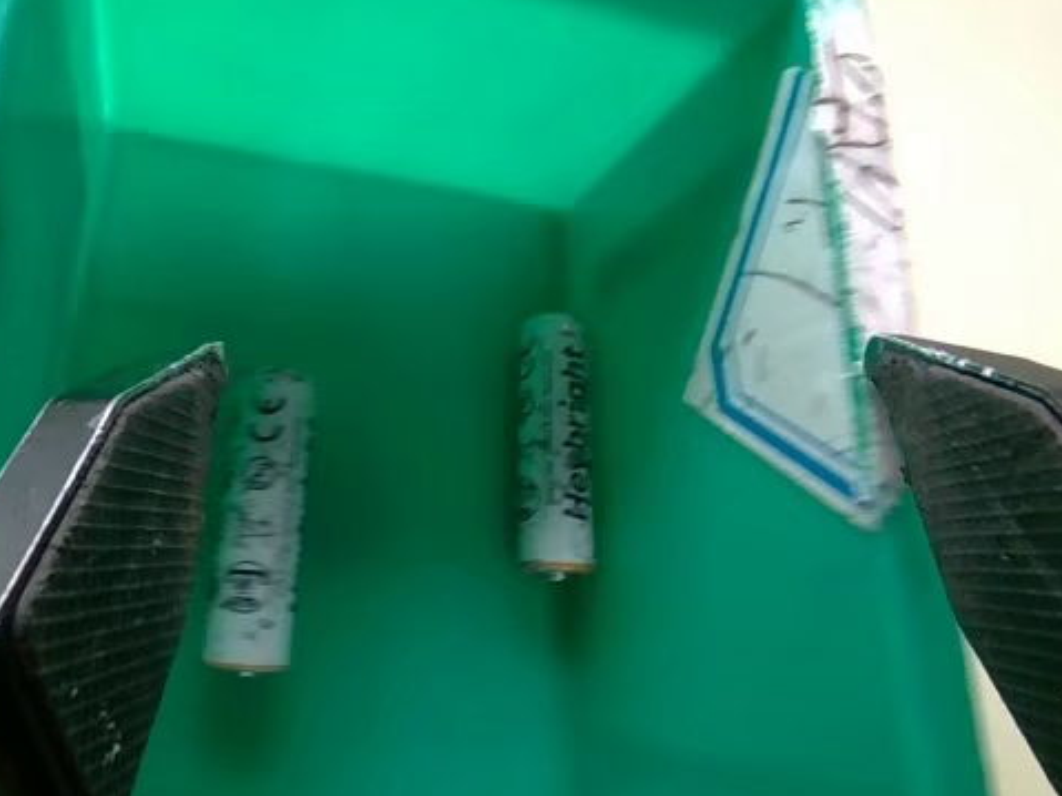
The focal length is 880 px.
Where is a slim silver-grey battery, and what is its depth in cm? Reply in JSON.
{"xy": [553, 389], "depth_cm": 17.9}
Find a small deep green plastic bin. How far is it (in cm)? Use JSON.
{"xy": [267, 160], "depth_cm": 18.5}
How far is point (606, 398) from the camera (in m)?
0.18
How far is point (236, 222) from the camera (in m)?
0.18
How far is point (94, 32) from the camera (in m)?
0.14
